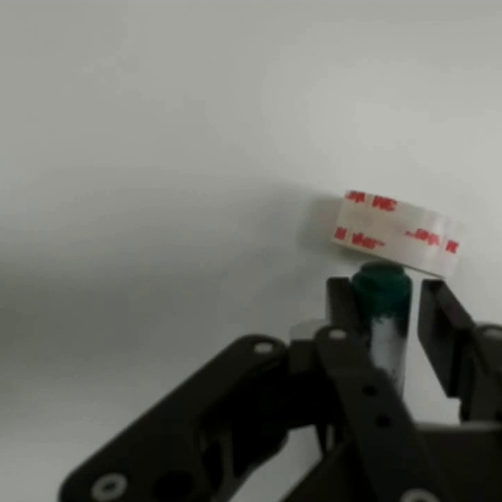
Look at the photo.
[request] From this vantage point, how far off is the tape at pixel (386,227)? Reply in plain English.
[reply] By my estimate, the tape at pixel (386,227) is 16.6 centimetres from the camera.
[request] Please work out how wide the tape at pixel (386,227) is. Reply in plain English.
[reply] From the image, the width of the tape at pixel (386,227) is estimated at 1.9 centimetres.
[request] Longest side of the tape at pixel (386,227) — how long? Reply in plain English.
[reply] The overall length of the tape at pixel (386,227) works out to 4.3 centimetres.
